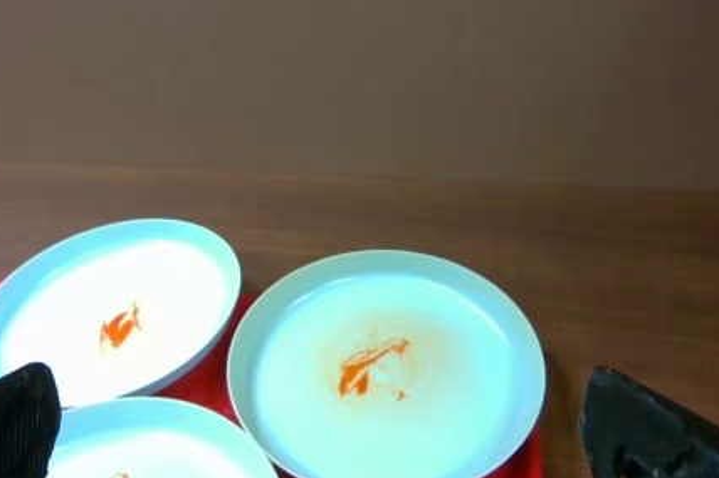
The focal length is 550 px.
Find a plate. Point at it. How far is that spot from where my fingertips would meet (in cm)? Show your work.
Where the fingertips would meet: at (318, 390), depth ~ 9.5 cm
Plate: at (385, 361), depth ~ 33.9 cm
Forward = object depth - fingertip depth = 33.9 - 9.5 = 24.4 cm
Right of the fingertips ~ 4.1 cm
Down from the fingertips ~ 7.1 cm
Straight-line distance = sqrt(forward**2 + right**2 + down**2) = sqrt(24.4**2 + 4.1**2 + 7.1**2) = 25.7 cm
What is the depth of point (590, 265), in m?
0.455
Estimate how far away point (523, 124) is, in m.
0.583
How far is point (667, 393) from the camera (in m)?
0.327
